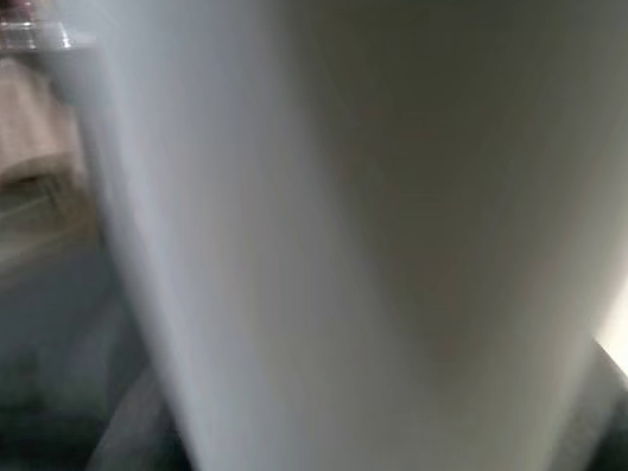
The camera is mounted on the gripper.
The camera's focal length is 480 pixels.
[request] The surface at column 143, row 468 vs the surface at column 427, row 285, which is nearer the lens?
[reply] the surface at column 427, row 285
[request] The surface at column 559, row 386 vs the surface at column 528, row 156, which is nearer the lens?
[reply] the surface at column 528, row 156
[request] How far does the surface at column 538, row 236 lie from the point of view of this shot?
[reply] about 1.9 in
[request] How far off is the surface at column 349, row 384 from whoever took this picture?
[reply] about 2.0 in
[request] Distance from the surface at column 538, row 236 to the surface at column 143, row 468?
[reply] about 2.5 in
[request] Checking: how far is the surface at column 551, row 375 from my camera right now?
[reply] about 2.5 in
